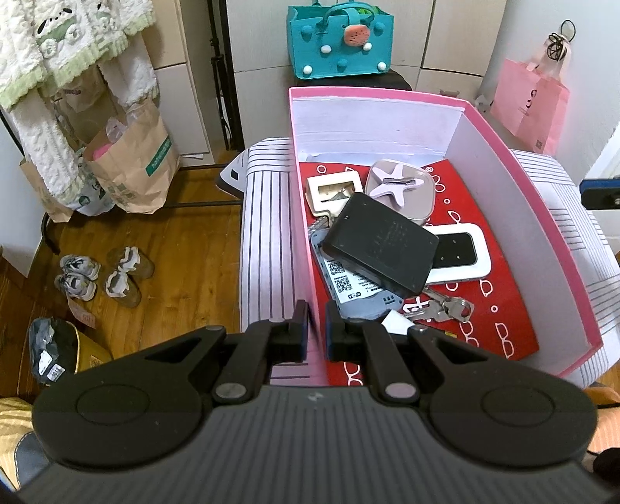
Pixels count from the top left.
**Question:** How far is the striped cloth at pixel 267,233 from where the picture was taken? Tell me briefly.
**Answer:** I'd say 29.1 centimetres.

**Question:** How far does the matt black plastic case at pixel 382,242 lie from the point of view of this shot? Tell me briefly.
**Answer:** Estimated at 23.7 centimetres.

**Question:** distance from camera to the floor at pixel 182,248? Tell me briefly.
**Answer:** I'd estimate 106.2 centimetres.

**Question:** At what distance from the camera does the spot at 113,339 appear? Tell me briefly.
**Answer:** Looks like 83.8 centimetres.

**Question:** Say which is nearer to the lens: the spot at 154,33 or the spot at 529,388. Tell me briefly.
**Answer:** Should be the spot at 529,388.

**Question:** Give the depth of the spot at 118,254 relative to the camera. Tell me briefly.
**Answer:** That's 98.0 centimetres.

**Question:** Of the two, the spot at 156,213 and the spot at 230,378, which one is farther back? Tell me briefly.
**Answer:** My answer is the spot at 156,213.

